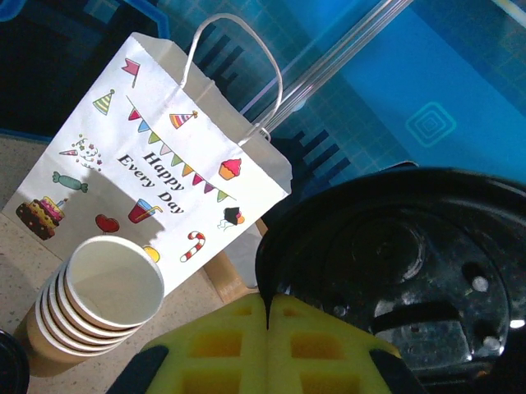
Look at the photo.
Hooking the white paper bag near (141, 167) and towing it rightward across the picture would take it which way, toward the centre or away from the centre?
=> toward the centre
If the white paper bag near (141, 167) were pushed to the right in the image, would it end up nearer the photo's centre?
=> yes
To set a sponge in the opposite half of the image from the black lid near (19, 377), should the robot put it in the left or right half?
=> right
